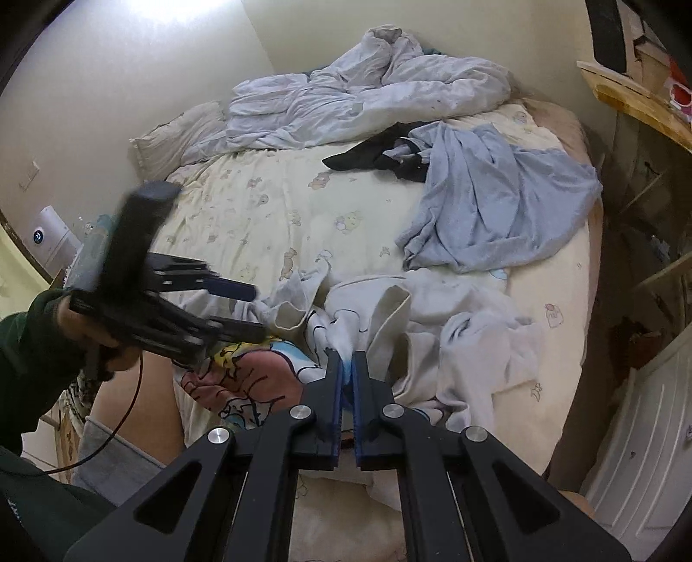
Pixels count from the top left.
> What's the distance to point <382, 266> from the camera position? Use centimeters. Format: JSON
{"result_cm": 36.4}
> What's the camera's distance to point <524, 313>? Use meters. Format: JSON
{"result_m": 0.252}
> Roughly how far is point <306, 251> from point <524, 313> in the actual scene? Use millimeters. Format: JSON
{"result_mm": 337}
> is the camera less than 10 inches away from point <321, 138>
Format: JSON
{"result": false}
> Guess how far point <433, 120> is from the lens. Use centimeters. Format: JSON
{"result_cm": 60.0}
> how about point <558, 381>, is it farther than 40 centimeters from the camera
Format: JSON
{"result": false}
